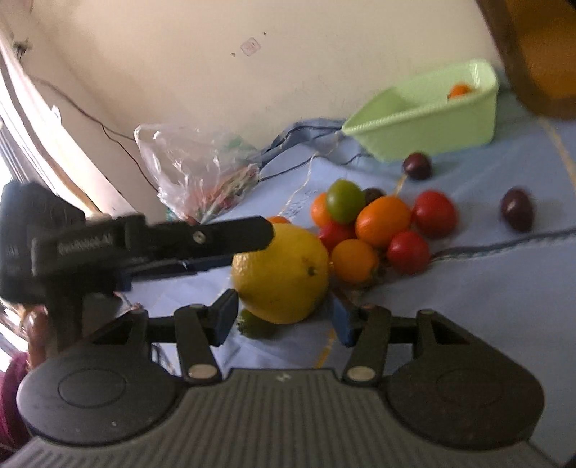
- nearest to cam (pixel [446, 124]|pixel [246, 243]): pixel [246, 243]
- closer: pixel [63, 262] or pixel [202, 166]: pixel [63, 262]
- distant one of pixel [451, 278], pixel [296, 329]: pixel [296, 329]
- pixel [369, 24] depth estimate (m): 0.26
